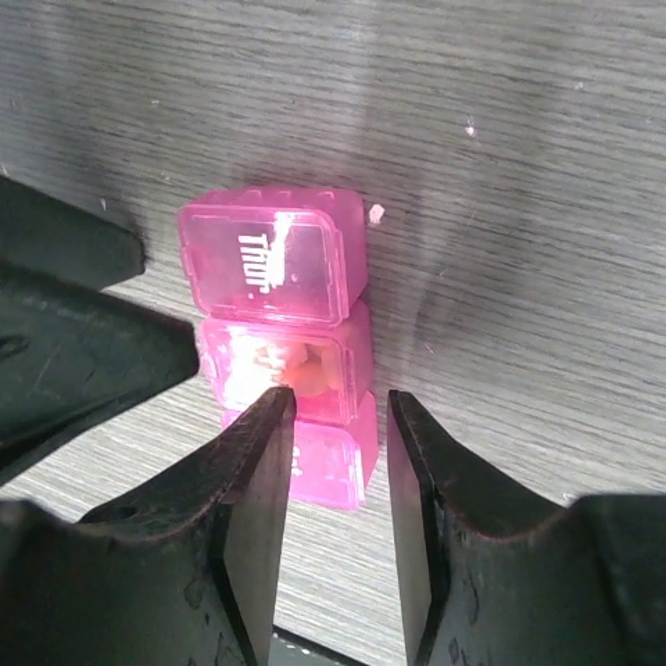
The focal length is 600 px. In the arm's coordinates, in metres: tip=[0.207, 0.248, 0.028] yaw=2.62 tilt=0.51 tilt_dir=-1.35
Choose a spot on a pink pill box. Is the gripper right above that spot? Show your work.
Pink pill box: pixel (260, 357)
Spot straight below the gripper: (335, 402)
Offset right in the image ~ -0.018 m
Offset up in the image ~ 0.011 m
Image right, in the arm's axes = (cos(yaw), sin(yaw)) = (cos(2.62), sin(2.62)) = (-0.867, 0.498)
Image up, in the arm's axes = (-sin(yaw), cos(yaw)) = (-0.498, -0.867)
Move = offset right * image right + offset up * image up = -0.018 * (-0.867, 0.498) + 0.011 * (-0.498, -0.867) = (0.010, -0.019) m
New position = tip + move = (0.207, 0.248) + (0.010, -0.019) = (0.217, 0.229) m
Length of the move = sqrt(0.010**2 + (-0.019)**2) = 0.021 m
Lined up (within 0.02 m)? 0.021 >= 0.02, so no
